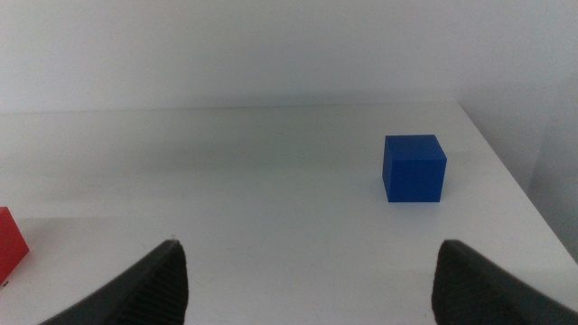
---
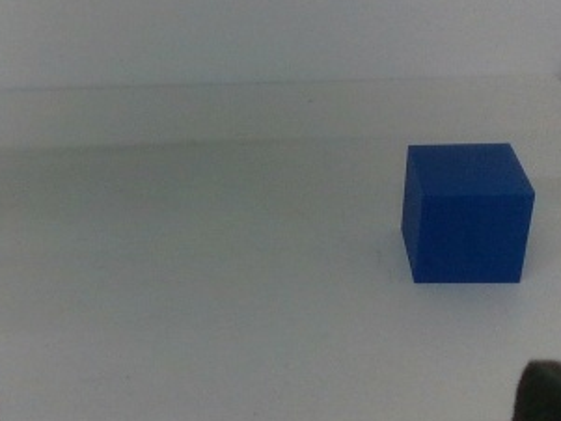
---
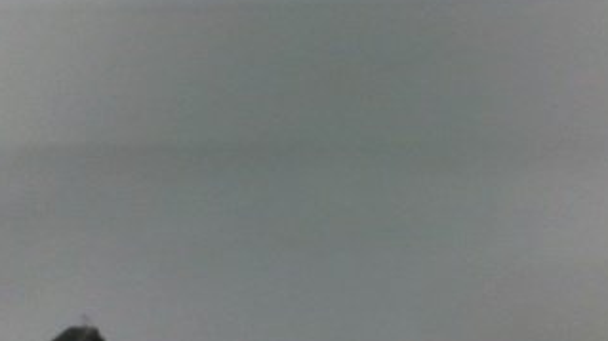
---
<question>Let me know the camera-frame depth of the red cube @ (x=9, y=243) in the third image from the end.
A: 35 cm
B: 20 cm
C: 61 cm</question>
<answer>A</answer>
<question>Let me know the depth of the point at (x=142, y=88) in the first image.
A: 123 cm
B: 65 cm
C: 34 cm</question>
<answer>B</answer>
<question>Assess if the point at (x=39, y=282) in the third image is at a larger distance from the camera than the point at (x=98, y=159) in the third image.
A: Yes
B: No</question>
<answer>B</answer>
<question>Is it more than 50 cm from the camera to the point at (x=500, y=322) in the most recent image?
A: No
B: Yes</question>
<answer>A</answer>
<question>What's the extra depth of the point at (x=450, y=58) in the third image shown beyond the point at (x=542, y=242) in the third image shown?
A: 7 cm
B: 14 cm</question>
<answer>B</answer>
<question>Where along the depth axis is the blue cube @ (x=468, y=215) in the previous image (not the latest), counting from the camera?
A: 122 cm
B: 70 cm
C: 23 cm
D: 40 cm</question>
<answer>D</answer>
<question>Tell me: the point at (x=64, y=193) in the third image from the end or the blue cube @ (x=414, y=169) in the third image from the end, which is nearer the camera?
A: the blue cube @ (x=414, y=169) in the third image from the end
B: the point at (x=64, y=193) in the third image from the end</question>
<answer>A</answer>
